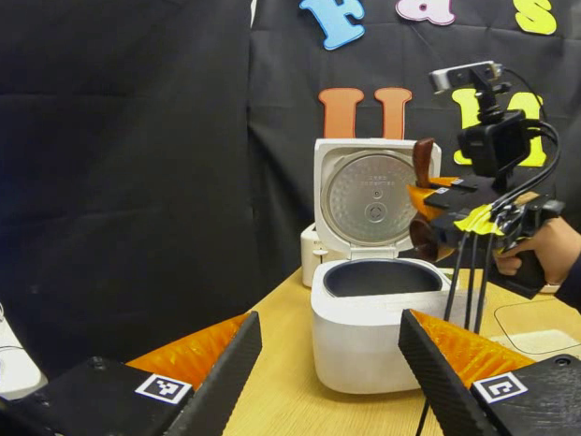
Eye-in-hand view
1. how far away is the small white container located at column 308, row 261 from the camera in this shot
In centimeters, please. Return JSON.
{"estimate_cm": 68.9}
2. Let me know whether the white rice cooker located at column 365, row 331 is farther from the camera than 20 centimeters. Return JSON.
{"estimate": true}
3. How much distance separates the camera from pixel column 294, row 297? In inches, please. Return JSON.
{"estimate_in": 26.3}
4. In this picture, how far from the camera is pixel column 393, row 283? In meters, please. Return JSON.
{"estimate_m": 0.496}
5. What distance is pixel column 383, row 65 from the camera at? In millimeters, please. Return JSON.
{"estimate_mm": 806}
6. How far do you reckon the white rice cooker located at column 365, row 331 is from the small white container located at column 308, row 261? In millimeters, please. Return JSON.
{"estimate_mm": 401}
